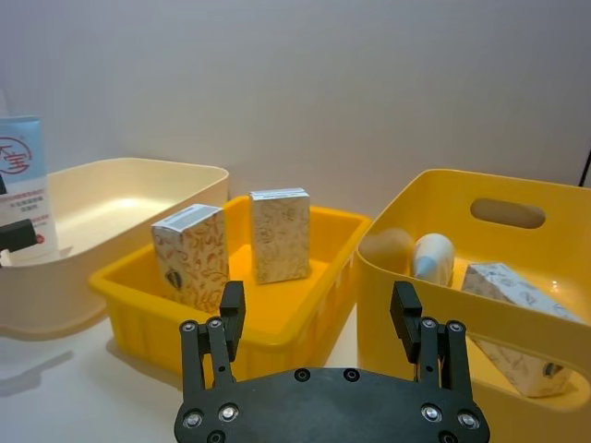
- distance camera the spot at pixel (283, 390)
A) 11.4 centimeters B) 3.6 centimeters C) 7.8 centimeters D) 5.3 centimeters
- A
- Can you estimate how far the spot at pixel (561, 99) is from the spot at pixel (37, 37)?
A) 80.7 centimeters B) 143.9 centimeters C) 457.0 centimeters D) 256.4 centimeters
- A
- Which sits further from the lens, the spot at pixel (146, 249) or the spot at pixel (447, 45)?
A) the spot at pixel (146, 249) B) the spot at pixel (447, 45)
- B
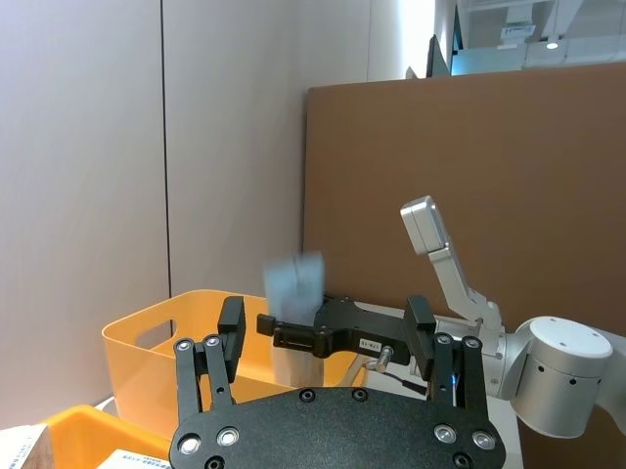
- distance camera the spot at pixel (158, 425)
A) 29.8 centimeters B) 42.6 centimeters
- B
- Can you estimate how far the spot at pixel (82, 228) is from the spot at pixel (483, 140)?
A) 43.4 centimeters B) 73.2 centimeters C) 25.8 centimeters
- B
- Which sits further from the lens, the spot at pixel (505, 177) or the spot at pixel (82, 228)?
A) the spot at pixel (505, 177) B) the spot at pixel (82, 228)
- A
